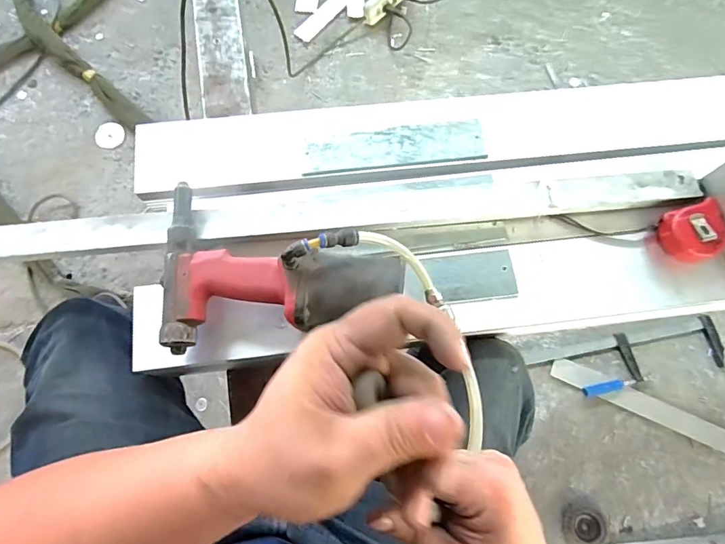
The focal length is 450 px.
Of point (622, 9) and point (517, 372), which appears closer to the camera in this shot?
point (517, 372)

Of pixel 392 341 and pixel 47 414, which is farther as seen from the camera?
pixel 47 414

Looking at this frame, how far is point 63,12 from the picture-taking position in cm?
132.4

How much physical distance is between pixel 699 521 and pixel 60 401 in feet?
4.07

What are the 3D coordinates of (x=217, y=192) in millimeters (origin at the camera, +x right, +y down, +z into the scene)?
(-182, -98, 563)

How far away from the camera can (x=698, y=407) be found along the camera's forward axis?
3.454 ft

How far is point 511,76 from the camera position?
129.1cm

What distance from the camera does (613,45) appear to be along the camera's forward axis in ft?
4.26

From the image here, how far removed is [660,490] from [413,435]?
3.693ft

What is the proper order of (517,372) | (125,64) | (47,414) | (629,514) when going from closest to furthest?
(47,414) → (517,372) → (629,514) → (125,64)

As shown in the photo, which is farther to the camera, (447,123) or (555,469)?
(555,469)

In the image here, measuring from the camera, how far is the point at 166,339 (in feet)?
1.53

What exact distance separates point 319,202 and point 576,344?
2.547 feet

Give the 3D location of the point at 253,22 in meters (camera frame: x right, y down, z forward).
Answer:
(-0.320, -0.726, 1.325)

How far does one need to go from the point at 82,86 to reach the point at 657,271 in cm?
142.0

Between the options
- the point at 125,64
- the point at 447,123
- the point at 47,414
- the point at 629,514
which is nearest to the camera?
the point at 47,414

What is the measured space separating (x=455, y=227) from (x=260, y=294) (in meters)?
0.25

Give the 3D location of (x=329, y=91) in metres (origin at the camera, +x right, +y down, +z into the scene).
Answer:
(-0.093, -0.507, 1.278)

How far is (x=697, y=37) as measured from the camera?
1.35m

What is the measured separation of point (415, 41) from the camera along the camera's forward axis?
1.32 metres

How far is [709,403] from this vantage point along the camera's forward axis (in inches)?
41.59

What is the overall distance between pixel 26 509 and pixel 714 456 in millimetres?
1270

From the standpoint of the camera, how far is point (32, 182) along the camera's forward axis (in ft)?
3.79
